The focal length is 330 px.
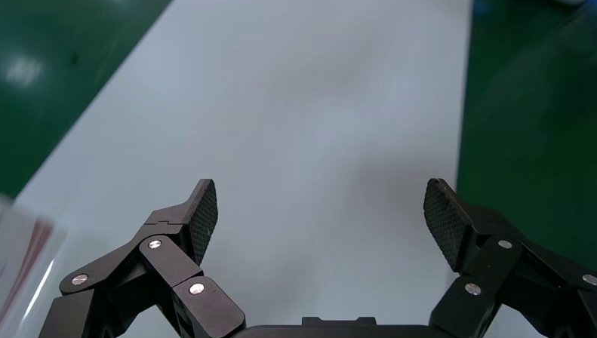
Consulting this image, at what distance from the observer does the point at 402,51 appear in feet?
2.043

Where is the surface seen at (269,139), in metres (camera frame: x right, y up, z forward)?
(-0.045, 0.046, 0.504)

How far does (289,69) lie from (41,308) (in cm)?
46.9

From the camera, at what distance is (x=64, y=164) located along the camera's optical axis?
42.1cm

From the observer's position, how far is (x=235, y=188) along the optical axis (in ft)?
1.517

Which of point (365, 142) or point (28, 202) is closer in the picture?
point (28, 202)

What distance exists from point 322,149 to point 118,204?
0.974 feet

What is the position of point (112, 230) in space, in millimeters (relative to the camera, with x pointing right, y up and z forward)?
(-232, -77, 404)

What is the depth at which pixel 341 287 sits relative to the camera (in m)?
0.443

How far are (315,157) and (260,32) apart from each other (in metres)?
0.256

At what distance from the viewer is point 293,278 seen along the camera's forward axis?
1.420 ft

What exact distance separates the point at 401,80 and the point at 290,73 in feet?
0.662

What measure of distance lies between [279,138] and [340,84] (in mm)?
154

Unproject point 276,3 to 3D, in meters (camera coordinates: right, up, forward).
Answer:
(-0.042, 0.314, 0.621)

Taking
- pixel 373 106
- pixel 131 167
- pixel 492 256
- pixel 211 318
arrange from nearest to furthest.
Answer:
pixel 211 318 < pixel 492 256 < pixel 131 167 < pixel 373 106

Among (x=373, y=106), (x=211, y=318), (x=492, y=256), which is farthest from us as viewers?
(x=373, y=106)

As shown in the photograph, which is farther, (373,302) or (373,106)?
(373,106)

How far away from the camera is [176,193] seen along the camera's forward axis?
0.441 m

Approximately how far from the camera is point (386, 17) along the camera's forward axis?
2.146 feet

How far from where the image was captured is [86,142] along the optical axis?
440mm

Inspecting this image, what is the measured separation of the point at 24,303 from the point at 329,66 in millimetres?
535

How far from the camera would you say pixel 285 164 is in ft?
1.618

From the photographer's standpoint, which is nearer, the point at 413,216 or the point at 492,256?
the point at 492,256
